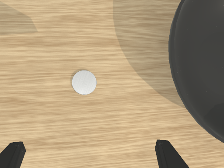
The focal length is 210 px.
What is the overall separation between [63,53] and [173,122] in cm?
13.4

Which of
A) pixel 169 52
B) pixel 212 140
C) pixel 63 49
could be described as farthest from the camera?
pixel 212 140

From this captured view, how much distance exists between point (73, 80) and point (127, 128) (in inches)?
2.81

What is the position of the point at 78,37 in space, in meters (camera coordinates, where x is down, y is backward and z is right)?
(-0.047, -0.209, -0.034)

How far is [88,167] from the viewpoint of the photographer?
19.8cm

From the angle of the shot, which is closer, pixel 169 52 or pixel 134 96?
pixel 169 52

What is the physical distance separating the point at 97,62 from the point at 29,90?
0.229ft

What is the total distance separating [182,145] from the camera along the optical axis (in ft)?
0.725

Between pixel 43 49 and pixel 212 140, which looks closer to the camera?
pixel 43 49

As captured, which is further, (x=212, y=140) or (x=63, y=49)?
(x=212, y=140)

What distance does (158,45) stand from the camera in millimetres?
227

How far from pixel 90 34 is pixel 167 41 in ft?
0.280

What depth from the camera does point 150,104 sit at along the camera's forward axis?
0.716 feet

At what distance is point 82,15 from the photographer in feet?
0.695

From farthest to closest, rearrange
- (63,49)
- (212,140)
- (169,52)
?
(212,140), (63,49), (169,52)

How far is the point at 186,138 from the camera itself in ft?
0.731

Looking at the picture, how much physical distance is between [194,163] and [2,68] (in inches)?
8.46

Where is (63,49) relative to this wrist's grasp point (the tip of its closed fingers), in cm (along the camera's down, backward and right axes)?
(-6.8, -8.7, -3.5)

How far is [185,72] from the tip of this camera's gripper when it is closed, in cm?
14.5

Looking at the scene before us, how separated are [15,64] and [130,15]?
0.410 feet

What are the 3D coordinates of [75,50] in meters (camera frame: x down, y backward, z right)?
(-0.033, -0.207, -0.036)

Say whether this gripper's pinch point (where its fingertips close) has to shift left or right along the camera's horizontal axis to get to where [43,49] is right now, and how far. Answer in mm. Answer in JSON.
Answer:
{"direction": "left", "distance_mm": 54}

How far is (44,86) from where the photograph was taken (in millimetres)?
197

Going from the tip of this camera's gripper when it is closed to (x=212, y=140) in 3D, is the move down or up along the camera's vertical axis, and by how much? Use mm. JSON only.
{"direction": "down", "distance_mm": 28}

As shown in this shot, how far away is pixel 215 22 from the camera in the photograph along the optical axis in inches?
9.44

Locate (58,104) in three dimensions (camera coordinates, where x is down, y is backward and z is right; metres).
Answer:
(0.019, -0.198, -0.051)

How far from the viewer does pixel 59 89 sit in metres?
0.200
